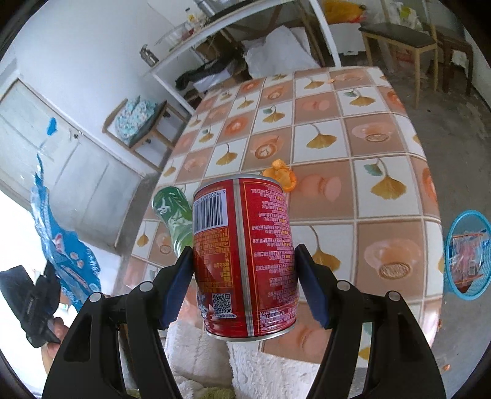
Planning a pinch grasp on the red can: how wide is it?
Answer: 5.6 cm.
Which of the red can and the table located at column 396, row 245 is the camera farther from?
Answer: The table.
